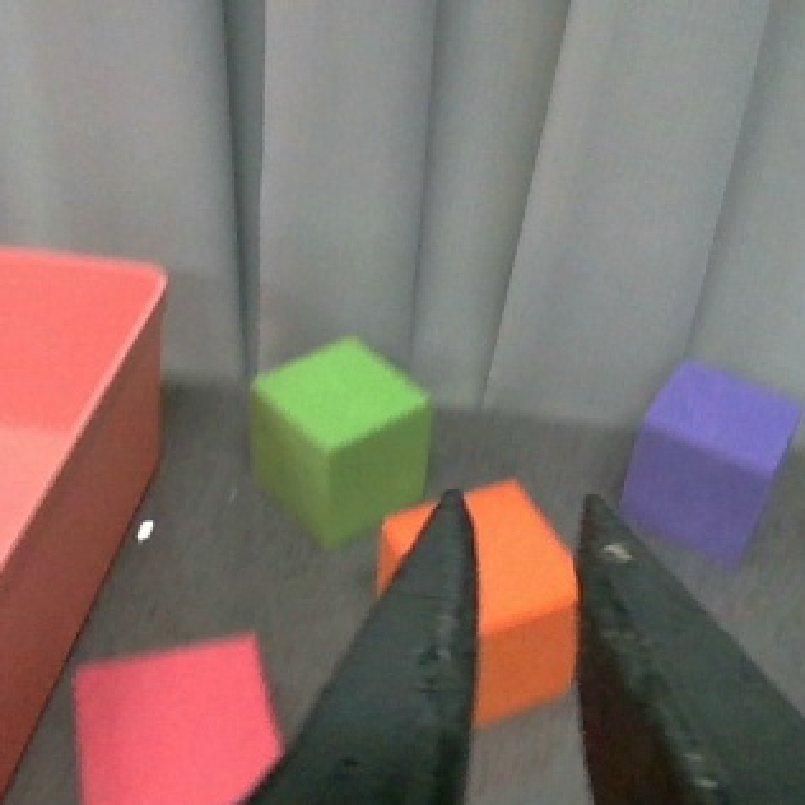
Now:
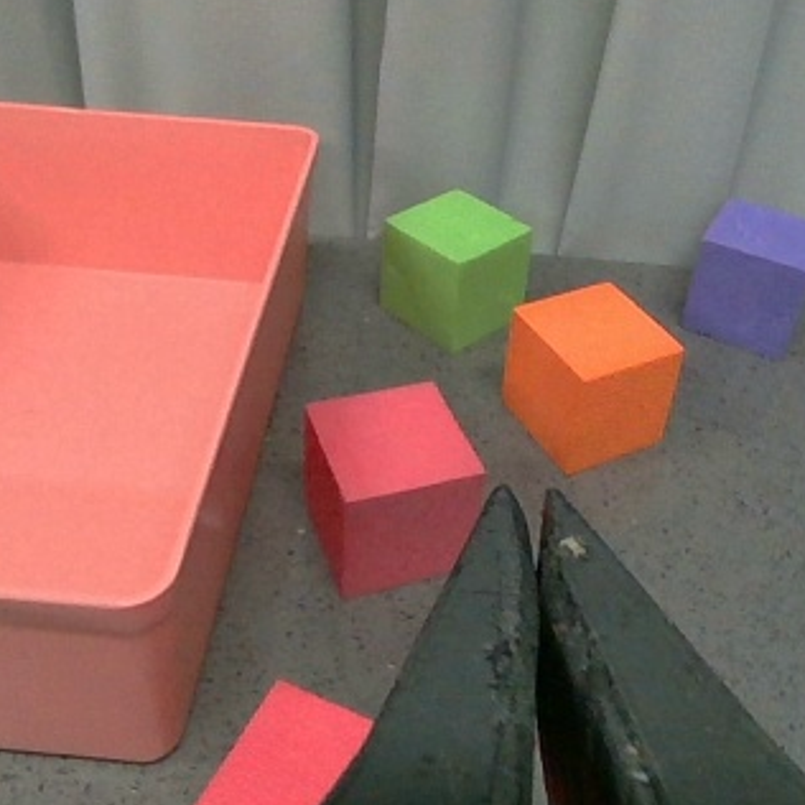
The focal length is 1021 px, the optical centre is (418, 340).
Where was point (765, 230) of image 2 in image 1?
[721, 409]
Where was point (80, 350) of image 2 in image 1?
out of view
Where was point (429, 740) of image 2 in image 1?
on the gripper
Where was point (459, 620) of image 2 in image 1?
on the gripper
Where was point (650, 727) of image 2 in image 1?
on the gripper
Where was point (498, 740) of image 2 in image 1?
on the gripper
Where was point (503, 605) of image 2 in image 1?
on the gripper
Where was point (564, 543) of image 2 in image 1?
on the gripper
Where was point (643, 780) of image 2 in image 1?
on the gripper
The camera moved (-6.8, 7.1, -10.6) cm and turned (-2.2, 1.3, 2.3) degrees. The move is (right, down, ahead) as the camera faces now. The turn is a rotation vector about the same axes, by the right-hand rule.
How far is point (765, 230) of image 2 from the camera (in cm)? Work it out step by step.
Same point in image 1: (721, 409)
Lens distortion: small
With the camera's turn undone = (721, 409) rotated by (2.2, -1.3, -2.3) degrees = (697, 358)
Parallax in y = 358 - 230 = 128 px
Pixels from centre = 358 - 340 = 18 px
Depth = (focal length * move down - pixels from centre * move ahead) / parallax = (1021 * 7.1 - 18 * (-10.6)) / 128 = (7249.1 - (-190.8)) / 128 = 7439.9 / 128 = 58.1 cm
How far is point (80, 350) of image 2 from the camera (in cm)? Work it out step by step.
Same point in image 1: out of view, so can't triangulate
Estimated depth: about 55.1 cm
